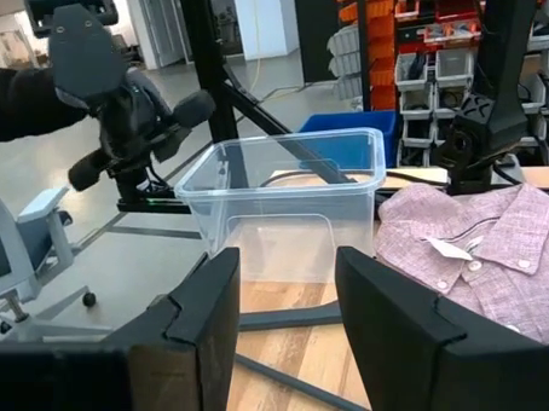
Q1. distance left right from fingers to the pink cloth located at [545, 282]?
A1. right 25.8 centimetres

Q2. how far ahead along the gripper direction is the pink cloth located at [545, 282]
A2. 20.6 centimetres

